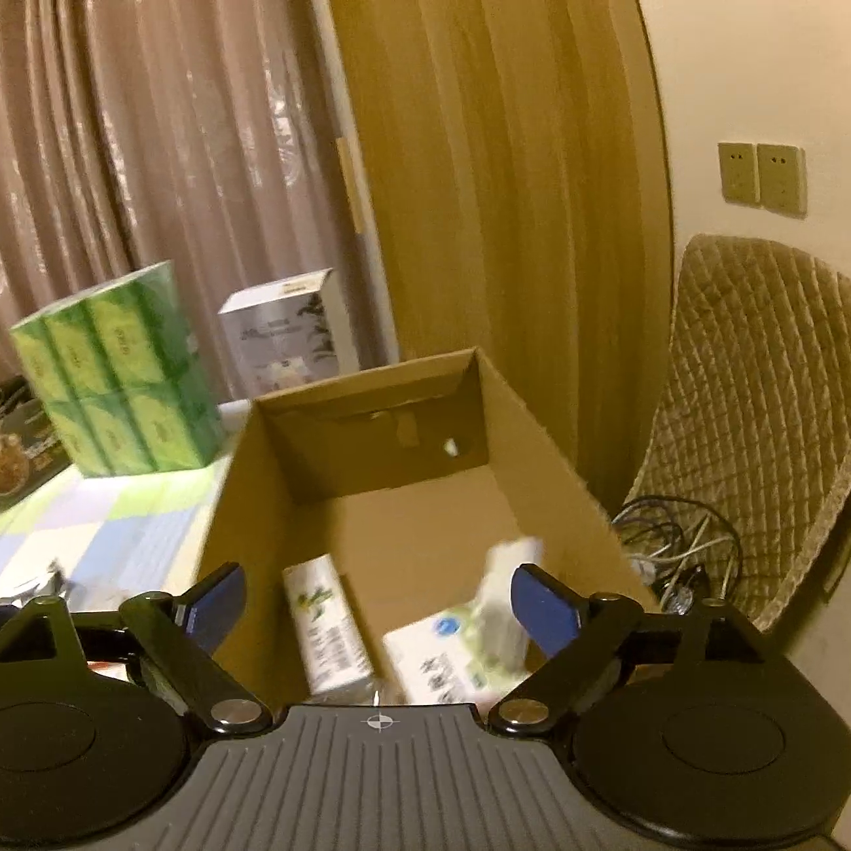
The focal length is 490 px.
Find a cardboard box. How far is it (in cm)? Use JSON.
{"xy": [287, 332], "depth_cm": 55.3}
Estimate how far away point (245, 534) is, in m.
0.327
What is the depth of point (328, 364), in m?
0.574
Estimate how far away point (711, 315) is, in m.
0.530
